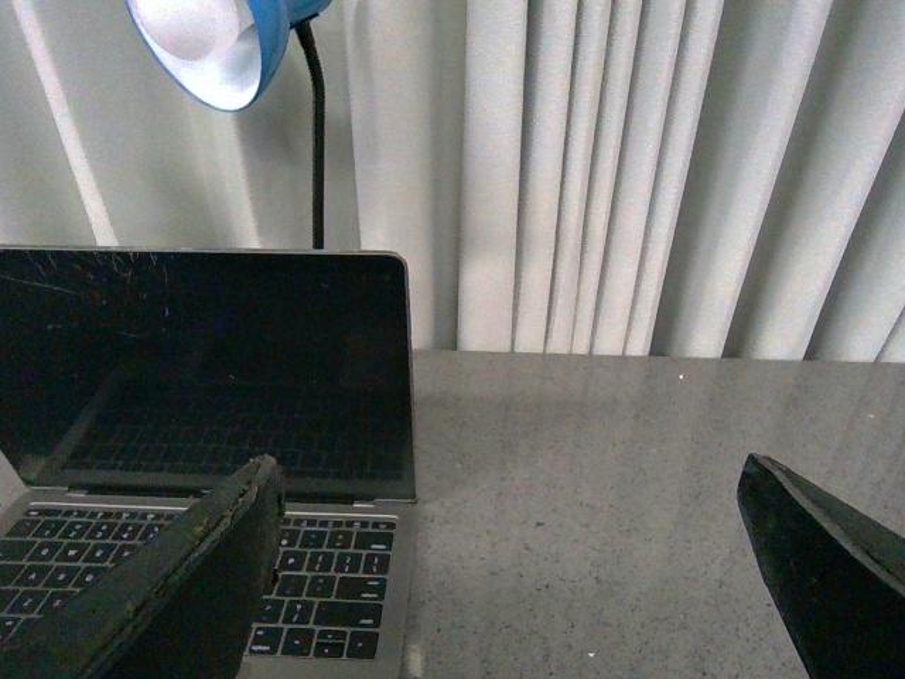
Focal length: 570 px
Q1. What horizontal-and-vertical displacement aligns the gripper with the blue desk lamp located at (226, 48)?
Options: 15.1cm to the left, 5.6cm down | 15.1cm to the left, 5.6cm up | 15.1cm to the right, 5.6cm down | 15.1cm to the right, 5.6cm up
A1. 15.1cm to the left, 5.6cm up

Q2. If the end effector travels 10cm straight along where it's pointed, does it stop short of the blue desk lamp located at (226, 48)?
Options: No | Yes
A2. Yes

